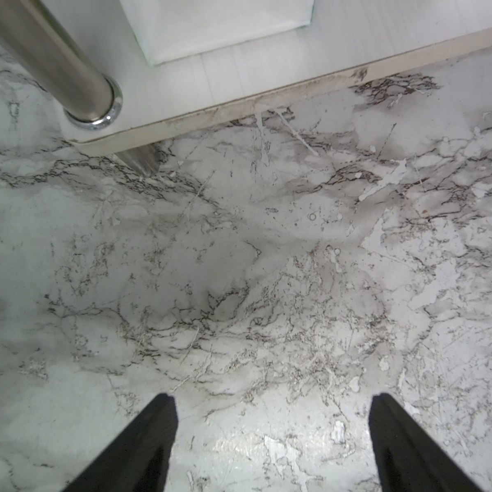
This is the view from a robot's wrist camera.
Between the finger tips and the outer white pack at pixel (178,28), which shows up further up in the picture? In the picture, the outer white pack at pixel (178,28) appears further up.
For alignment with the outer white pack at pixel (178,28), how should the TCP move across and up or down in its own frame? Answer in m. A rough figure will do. To center the outer white pack at pixel (178,28) on the tool axis, the gripper moves 0.04 meters left and 0.12 meters up.
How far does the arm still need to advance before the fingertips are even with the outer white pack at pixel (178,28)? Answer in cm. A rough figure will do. The forward offset of the outer white pack at pixel (178,28) from the gripper's fingertips along the gripper's pointing direction is 10 centimeters.
